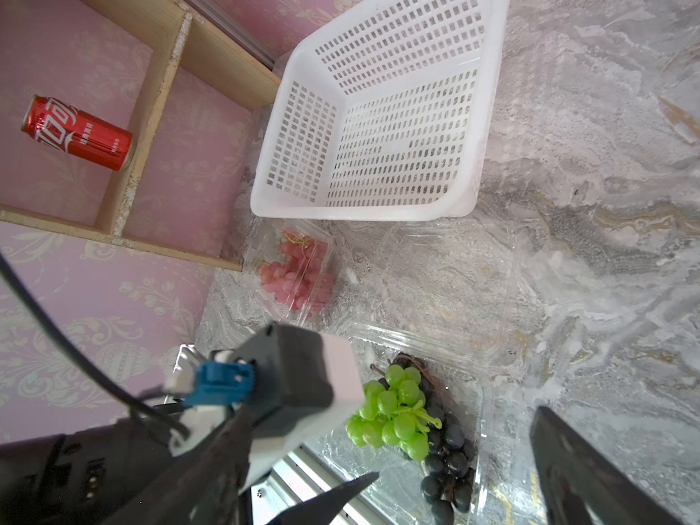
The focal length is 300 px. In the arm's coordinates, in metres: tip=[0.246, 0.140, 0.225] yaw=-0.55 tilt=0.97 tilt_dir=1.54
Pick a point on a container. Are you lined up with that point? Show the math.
Container: at (393, 493)
Where the gripper would land if it went straight down: (532, 390)
Gap right in the picture ≈ -0.154 m
Gap up in the picture ≈ -0.103 m
Picture right, in the arm's axes = (cos(yaw), sin(yaw)) = (cos(-0.55), sin(-0.55)) = (0.853, -0.523)
Picture up, in the arm's axes = (-sin(yaw), cos(yaw)) = (0.523, 0.853)
Move = gap right * picture right + gap up * picture up = -0.154 * (0.853, -0.523) + (-0.103) * (0.523, 0.853) = (-0.185, -0.007) m
Goal = tip + move = (0.246, 0.140) + (-0.185, -0.007) = (0.061, 0.133) m
Length of the move = sqrt((-0.185)^2 + (-0.007)^2) = 0.185 m
Lined up (within 0.02 m)? 0.185 >= 0.02, so no
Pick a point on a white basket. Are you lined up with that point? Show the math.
White basket: at (373, 150)
Where the gripper would land if it went straight down: (532, 390)
Gap right in the picture ≈ -0.178 m
Gap up in the picture ≈ 0.312 m
Picture right, in the arm's axes = (cos(yaw), sin(yaw)) = (cos(-0.55), sin(-0.55)) = (0.853, -0.523)
Picture up, in the arm's axes = (-sin(yaw), cos(yaw)) = (0.523, 0.853)
Move = gap right * picture right + gap up * picture up = -0.178 * (0.853, -0.523) + 0.312 * (0.523, 0.853) = (0.011, 0.359) m
Goal = tip + move = (0.246, 0.140) + (0.011, 0.359) = (0.257, 0.499) m
Length of the move = sqrt(0.011^2 + 0.359^2) = 0.359 m
Lined up (within 0.02 m)? 0.359 >= 0.02, so no
